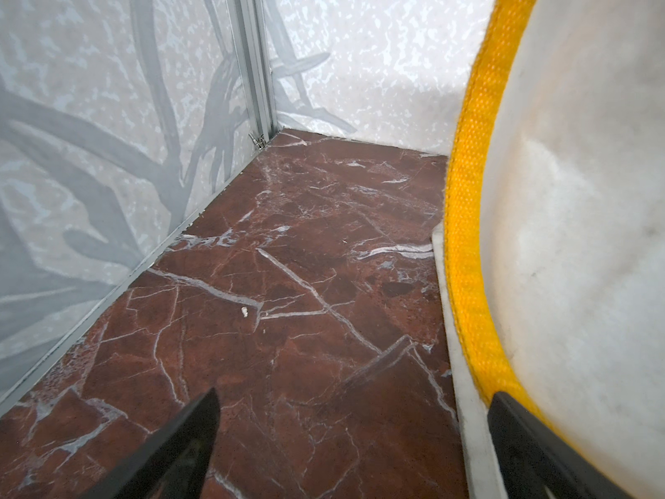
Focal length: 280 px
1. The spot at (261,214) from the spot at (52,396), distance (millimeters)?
189 millimeters
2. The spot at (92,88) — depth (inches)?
9.6 inches
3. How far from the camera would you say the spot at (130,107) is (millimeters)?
276 millimeters
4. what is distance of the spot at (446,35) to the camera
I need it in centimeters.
32.9 centimeters
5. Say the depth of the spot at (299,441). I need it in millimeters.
161 millimeters
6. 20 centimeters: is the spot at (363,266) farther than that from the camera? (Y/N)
Y
